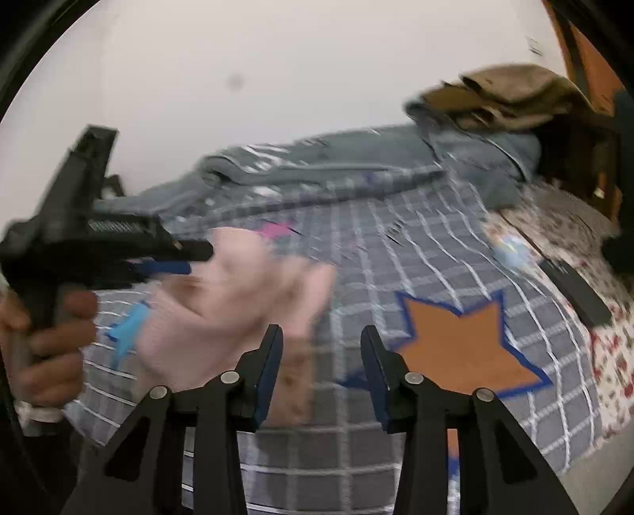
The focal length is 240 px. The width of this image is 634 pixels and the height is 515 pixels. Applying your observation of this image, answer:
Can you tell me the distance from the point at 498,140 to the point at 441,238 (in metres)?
0.342

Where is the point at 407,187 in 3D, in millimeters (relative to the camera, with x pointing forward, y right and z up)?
(514, 196, 189)

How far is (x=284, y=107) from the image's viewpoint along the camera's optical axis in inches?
31.18

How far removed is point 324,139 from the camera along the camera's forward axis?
68.7 centimetres

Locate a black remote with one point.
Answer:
[574, 293]

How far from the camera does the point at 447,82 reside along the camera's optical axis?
0.657 meters

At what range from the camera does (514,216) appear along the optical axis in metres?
0.427

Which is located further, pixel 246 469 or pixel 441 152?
pixel 441 152

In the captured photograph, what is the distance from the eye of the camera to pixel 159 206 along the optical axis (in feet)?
2.017

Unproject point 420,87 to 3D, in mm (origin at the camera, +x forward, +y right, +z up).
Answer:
(691, 378, 703)

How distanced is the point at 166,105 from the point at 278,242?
1.006 meters

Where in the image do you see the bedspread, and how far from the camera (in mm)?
(396, 258), 337 mm

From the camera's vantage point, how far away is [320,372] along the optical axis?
0.654 feet

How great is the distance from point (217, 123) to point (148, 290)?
31.66 inches

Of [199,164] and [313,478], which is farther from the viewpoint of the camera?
[199,164]

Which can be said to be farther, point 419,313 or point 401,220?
point 401,220

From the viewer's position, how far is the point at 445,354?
0.589 feet

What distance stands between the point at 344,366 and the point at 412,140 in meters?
0.585

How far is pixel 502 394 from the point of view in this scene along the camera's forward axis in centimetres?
13.8
